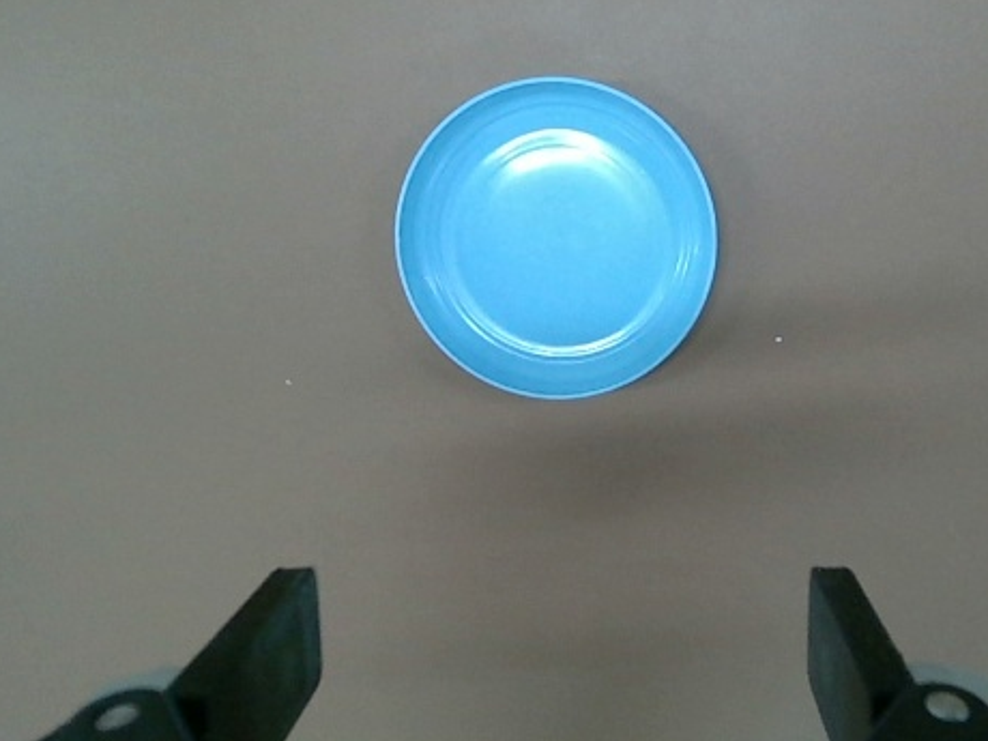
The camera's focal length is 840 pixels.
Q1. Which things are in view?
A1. A blue plate and two dark gripper fingers.

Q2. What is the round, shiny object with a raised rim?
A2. It is a blue plate.

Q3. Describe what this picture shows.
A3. A round blue plate lies on a plain grayish-brown surface, with two dark gripper fingers reaching in from the bottom corners.

Q4. 30 cm of clearance, enough for the blue plate at (557, 239)? Return a boolean.
A4. true

